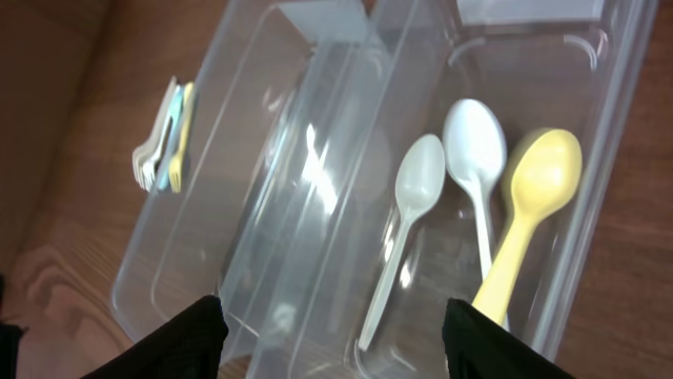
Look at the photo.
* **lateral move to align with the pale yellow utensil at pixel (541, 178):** 120 millimetres to the right.
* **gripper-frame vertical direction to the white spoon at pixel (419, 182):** Down.
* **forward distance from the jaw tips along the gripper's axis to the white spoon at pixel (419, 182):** 163 millimetres.
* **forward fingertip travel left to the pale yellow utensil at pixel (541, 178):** 111 millimetres.
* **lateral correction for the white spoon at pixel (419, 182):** Right.
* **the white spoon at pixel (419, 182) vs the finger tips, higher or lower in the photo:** Higher.
